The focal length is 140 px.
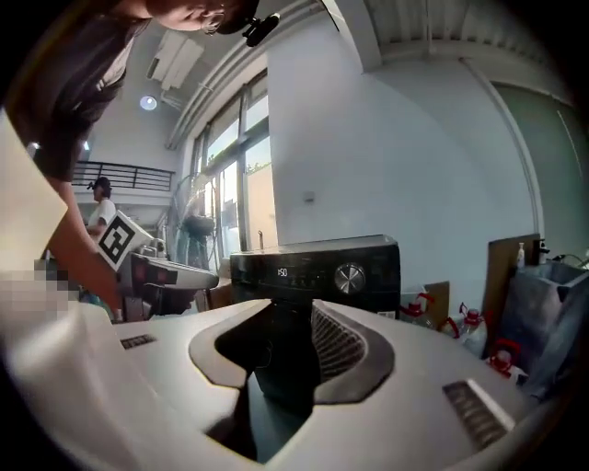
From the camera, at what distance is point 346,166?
3.339 ft

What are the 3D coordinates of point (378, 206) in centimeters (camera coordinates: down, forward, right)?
(-19.9, 91.2, 60.0)

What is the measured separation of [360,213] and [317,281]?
0.843 meters

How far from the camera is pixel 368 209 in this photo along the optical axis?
0.953 meters

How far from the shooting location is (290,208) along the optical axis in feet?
4.325

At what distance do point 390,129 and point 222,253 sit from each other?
10.363ft

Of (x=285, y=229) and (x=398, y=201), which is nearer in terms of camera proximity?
(x=398, y=201)

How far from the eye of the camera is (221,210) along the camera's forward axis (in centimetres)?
263.0

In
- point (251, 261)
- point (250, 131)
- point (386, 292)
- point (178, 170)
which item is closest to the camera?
point (386, 292)

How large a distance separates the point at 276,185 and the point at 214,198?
6.851 ft

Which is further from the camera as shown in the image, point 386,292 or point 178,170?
point 178,170

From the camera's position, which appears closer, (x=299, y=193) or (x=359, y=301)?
(x=359, y=301)

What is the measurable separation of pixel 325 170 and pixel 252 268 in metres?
1.015

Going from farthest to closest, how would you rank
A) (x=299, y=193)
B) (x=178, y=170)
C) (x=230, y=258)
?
(x=178, y=170) > (x=299, y=193) > (x=230, y=258)

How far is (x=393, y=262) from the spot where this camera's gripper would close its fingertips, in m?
0.240

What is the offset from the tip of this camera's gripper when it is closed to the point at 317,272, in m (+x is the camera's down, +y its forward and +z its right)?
(0.037, 0.208, 0.056)

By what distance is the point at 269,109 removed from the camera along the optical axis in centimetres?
143.8

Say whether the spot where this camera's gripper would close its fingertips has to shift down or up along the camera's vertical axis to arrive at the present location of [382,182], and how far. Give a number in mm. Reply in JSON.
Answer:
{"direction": "up", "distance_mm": 428}

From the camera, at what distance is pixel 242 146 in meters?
2.211

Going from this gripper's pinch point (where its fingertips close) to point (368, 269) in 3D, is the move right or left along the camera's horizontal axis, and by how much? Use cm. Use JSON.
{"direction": "right", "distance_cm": 15.4}

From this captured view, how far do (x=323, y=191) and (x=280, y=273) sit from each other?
0.933 meters

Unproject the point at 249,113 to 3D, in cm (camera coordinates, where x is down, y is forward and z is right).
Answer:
(-242.1, 220.0, -92.4)

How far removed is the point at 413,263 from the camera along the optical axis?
2.601 feet

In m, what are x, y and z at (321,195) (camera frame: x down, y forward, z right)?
(-0.327, 1.146, 0.219)

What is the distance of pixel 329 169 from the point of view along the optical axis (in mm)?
1097

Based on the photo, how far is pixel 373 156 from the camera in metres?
0.900

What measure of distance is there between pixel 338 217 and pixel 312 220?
22.9cm
